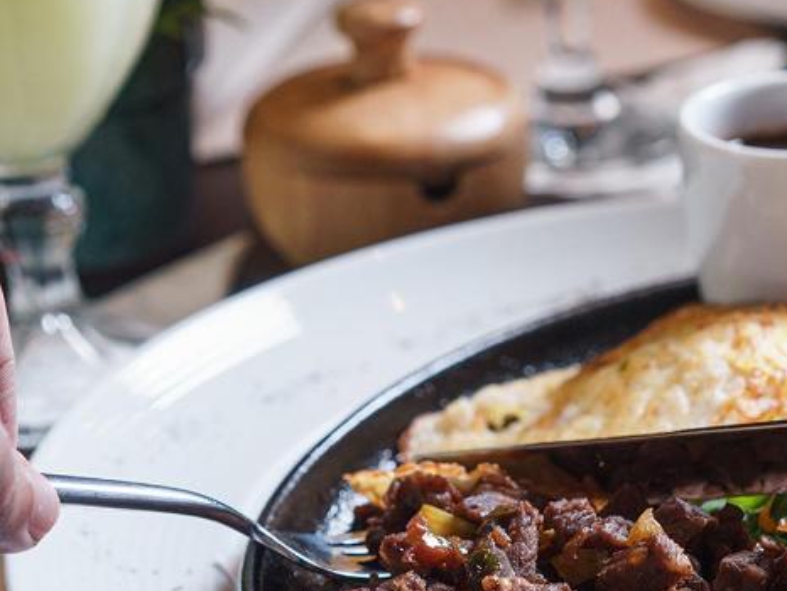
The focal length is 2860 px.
depth of the silver fork at column 203, row 507 (m): 0.683
